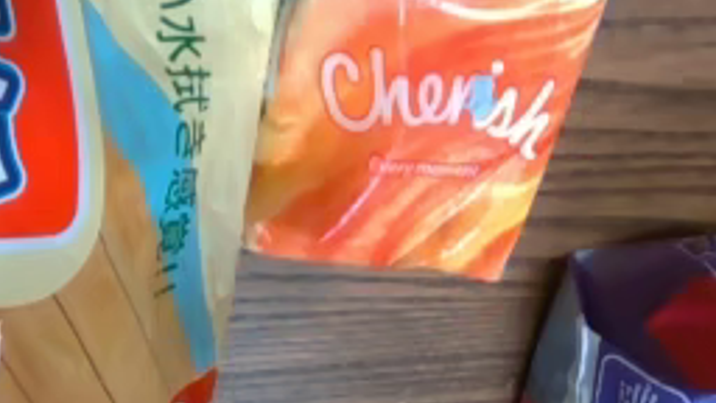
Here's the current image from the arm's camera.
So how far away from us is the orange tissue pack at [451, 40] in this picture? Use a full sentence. Looking through the camera, the orange tissue pack at [451, 40] is about 14.1 centimetres away.
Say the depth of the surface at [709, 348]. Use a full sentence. The z-distance from the camera to the surface at [709, 348] is 17.1 centimetres.
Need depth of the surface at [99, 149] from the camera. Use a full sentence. The surface at [99, 149] appears at a camera distance of 10.8 centimetres.
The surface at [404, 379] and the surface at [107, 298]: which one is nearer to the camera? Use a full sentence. Between the surface at [404, 379] and the surface at [107, 298], the one more in the foreground is the surface at [107, 298].
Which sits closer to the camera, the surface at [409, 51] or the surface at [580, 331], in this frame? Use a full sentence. When the surface at [409, 51] and the surface at [580, 331] are compared by distance to the camera, the closer is the surface at [409, 51].
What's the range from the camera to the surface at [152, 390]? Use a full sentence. The picture puts the surface at [152, 390] at a depth of 12.7 centimetres.
